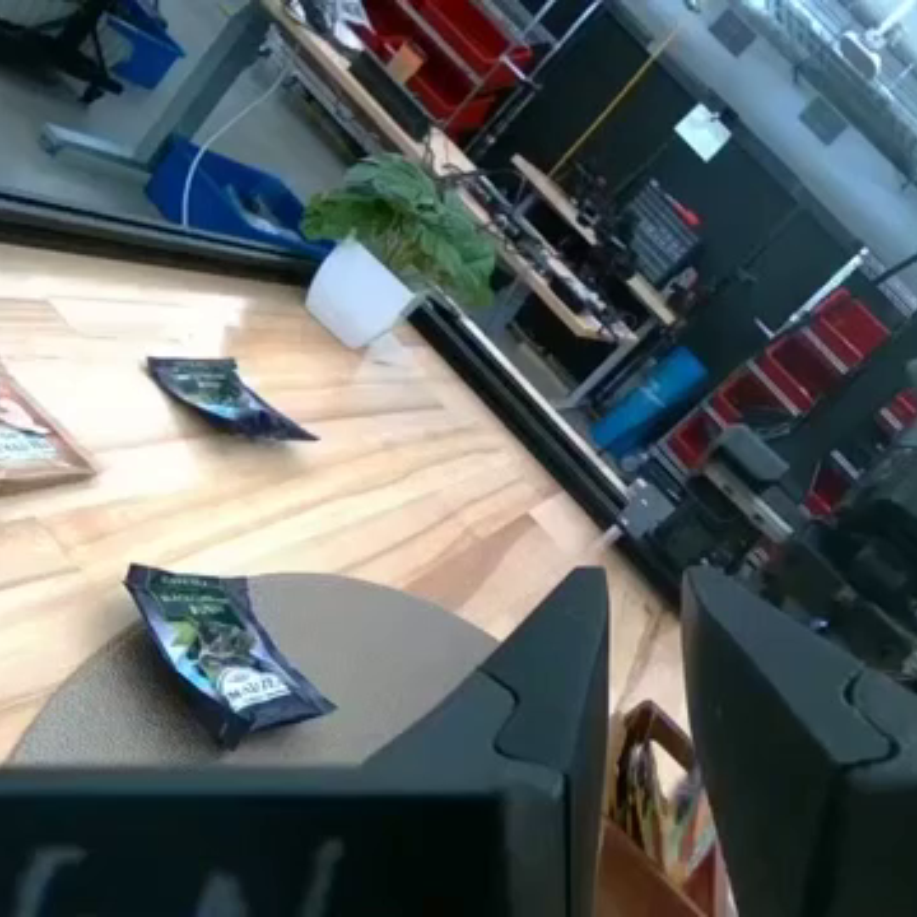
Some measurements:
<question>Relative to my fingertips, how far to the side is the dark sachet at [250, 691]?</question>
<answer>4.9 in left.</answer>
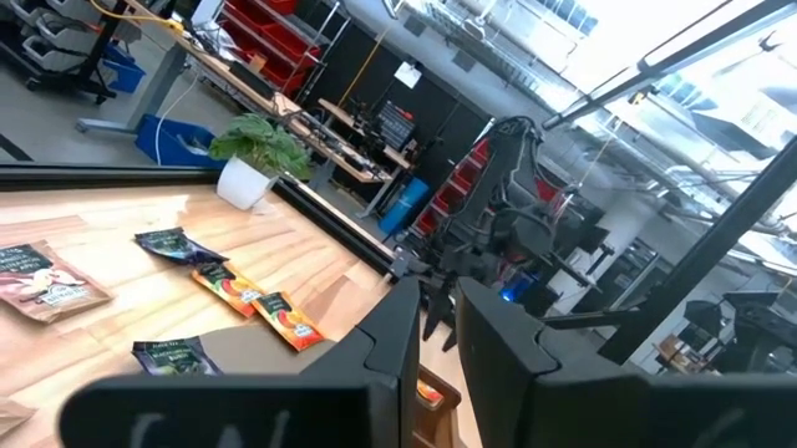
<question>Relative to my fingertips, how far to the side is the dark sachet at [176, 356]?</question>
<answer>7.0 in left.</answer>
